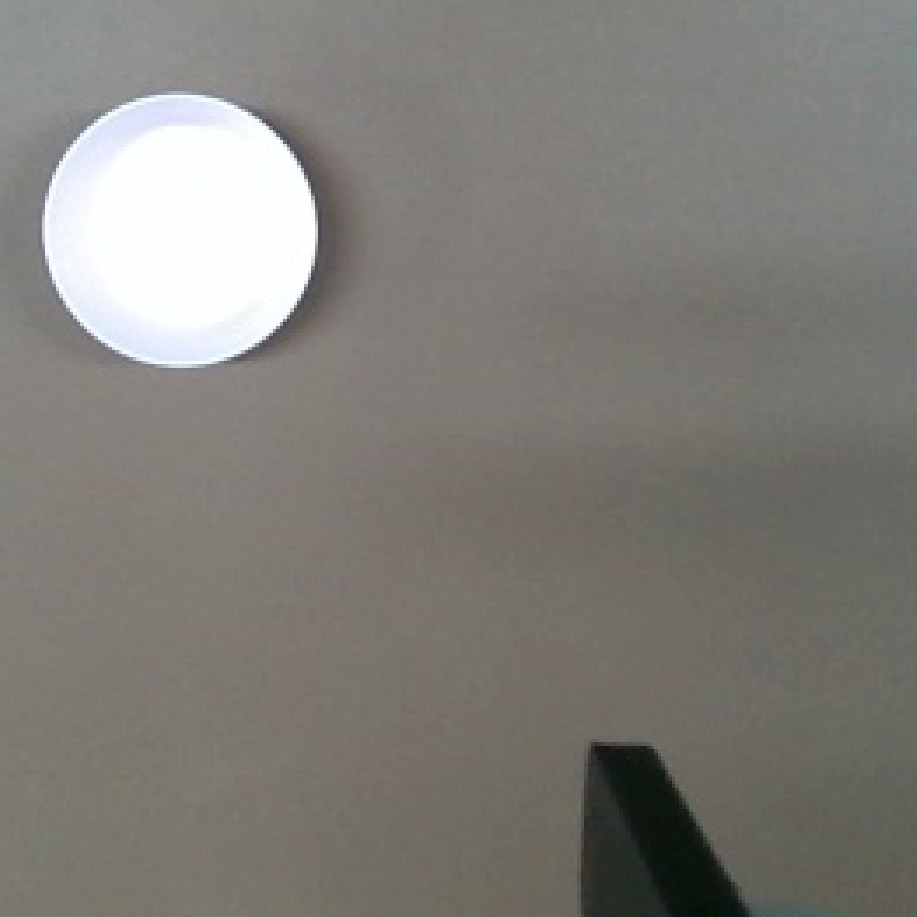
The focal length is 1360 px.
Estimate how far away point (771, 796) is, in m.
0.656
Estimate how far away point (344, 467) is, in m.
0.647
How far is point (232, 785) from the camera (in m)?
0.669
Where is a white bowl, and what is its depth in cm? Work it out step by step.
Position in the image: (180, 208)
Endpoints: (43, 231), (316, 231)
Apparent size = 316 - 43 = 273 px
Real size ≈ 12.4 cm
Distance from the camera = focal length × real size / apparent size = 1360 × 12.4 / 273 = 61.8 cm
